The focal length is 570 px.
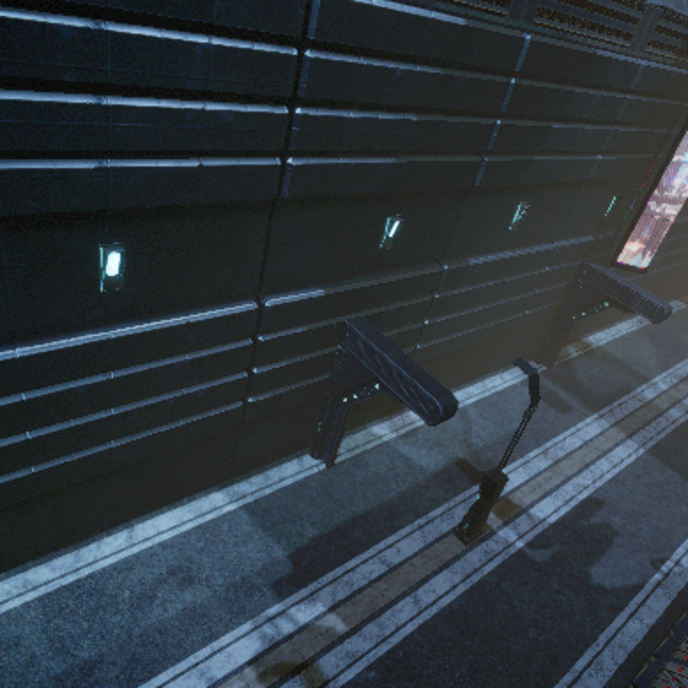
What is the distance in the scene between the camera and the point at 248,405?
1410cm

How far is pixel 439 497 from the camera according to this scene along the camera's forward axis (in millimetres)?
16824

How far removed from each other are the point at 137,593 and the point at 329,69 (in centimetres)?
1154

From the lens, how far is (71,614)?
12.1 metres

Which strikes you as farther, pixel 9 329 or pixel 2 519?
pixel 2 519

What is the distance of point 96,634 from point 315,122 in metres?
11.1

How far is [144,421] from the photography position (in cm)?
1215

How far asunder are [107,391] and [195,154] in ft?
15.8

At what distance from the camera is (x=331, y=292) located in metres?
13.5

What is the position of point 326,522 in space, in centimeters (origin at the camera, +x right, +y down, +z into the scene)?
(-45, 480, 1527)

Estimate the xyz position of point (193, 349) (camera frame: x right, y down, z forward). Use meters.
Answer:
(-3.14, 0.11, 12.05)

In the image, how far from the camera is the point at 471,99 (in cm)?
1263

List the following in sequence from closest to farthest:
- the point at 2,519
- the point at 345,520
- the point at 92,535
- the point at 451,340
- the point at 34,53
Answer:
the point at 34,53
the point at 2,519
the point at 92,535
the point at 345,520
the point at 451,340

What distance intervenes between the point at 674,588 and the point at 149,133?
57.8 feet

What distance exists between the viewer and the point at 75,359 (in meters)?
10.2

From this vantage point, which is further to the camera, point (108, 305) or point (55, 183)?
point (108, 305)

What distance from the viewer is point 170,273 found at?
420 inches

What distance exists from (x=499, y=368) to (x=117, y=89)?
60.1ft

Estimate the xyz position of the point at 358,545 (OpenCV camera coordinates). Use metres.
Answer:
(0.40, 5.29, 14.89)

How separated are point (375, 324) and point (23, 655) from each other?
10.5m

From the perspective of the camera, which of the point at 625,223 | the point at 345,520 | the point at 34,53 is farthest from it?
the point at 625,223

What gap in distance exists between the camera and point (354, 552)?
48.2 feet

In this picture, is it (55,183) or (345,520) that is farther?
(345,520)
